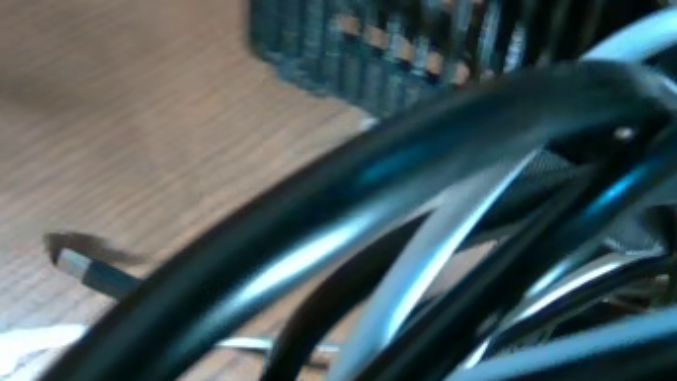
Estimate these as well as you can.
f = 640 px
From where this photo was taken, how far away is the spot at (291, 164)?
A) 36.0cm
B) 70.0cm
A) 36.0cm

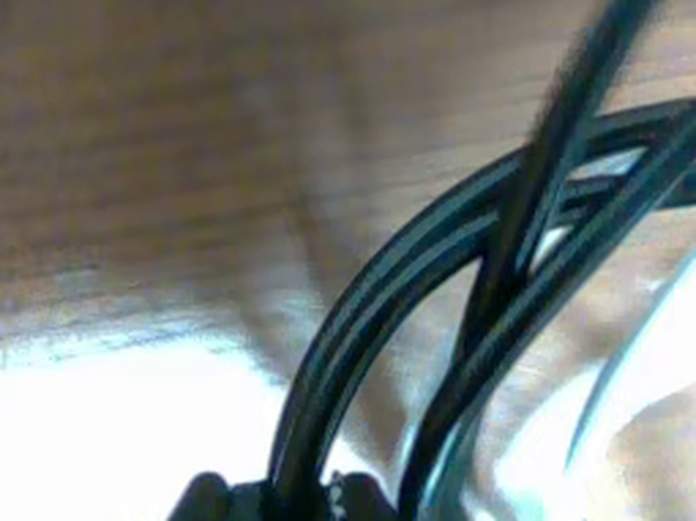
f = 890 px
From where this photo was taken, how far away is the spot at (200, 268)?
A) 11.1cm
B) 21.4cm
A) 11.1cm

